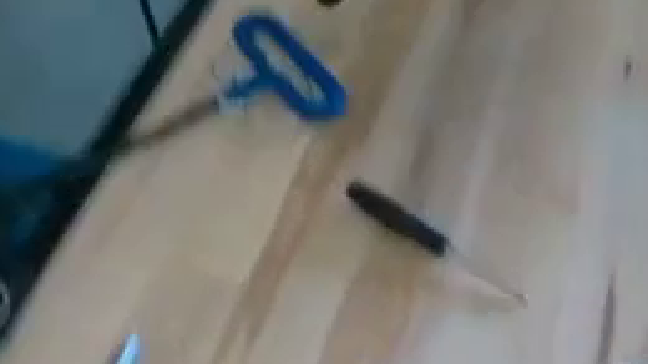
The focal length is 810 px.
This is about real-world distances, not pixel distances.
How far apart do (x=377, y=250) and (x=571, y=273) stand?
83mm

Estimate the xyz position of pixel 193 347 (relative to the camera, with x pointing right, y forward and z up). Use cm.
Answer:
(-5.3, 33.4, -6.8)

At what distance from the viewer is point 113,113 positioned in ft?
1.464

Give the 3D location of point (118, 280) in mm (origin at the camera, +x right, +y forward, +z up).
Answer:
(-90, 367, -44)

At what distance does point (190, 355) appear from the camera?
331mm

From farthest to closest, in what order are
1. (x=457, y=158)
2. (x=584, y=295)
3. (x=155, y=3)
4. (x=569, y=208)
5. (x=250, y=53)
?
(x=155, y=3) > (x=250, y=53) > (x=457, y=158) > (x=569, y=208) > (x=584, y=295)

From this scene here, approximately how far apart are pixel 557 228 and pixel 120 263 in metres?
0.194

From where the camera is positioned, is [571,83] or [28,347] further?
[571,83]

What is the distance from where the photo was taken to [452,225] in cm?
34.7

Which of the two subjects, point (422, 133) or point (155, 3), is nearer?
point (422, 133)

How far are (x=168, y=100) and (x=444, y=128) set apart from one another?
0.498ft

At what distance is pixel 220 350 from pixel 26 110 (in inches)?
63.23

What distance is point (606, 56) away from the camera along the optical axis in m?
0.400

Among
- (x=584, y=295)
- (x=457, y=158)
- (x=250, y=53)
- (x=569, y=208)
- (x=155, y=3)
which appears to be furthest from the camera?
(x=155, y=3)

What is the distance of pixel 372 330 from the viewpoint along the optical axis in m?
0.320

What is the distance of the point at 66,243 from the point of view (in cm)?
38.9

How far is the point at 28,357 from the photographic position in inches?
13.69

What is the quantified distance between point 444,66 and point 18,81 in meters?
1.646

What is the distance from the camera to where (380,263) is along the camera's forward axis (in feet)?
1.123

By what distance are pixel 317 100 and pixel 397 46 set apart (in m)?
0.058

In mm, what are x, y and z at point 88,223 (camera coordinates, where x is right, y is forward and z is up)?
(-109, 396, -20)

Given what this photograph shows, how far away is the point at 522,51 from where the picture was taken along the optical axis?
41.6cm

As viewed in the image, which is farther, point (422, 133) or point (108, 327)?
point (422, 133)
